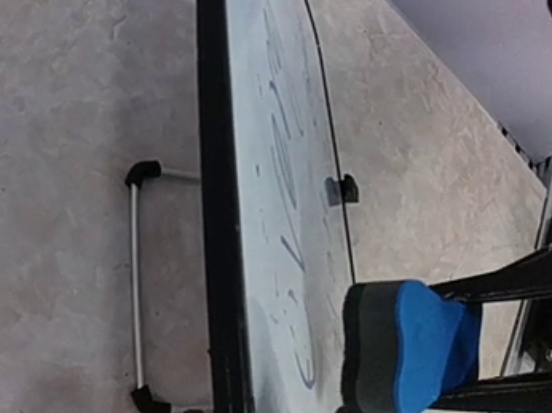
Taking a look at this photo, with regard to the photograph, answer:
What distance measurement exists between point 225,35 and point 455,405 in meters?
0.126

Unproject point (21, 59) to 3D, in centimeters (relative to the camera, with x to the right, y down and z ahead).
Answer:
(-16.4, -9.2, 32.8)

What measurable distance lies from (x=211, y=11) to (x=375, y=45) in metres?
0.471

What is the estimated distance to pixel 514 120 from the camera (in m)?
0.694

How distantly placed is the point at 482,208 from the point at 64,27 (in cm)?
42.3

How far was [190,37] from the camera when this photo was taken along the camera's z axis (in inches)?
16.33

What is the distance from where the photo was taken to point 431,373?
154mm

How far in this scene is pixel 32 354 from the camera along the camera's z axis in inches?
10.82

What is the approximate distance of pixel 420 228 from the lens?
48.1 centimetres

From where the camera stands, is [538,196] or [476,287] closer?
[476,287]

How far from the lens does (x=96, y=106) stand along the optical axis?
349 mm

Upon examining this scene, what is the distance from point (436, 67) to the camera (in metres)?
0.600

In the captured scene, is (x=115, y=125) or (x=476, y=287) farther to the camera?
(x=115, y=125)

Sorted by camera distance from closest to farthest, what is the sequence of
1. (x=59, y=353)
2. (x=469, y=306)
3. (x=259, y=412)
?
(x=259, y=412)
(x=469, y=306)
(x=59, y=353)

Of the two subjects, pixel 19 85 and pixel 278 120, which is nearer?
pixel 278 120

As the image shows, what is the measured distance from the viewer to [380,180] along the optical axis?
0.475 metres

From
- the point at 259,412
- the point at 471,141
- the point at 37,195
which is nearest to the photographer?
the point at 259,412

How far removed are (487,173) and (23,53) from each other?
468 mm

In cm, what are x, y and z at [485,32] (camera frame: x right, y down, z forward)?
(25.6, -20.6, 62.8)

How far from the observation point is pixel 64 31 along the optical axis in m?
0.354

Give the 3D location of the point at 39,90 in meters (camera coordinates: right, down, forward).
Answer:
(-0.149, -0.071, 0.328)

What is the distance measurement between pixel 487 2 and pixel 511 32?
4.7 cm

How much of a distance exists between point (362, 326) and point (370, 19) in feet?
1.560
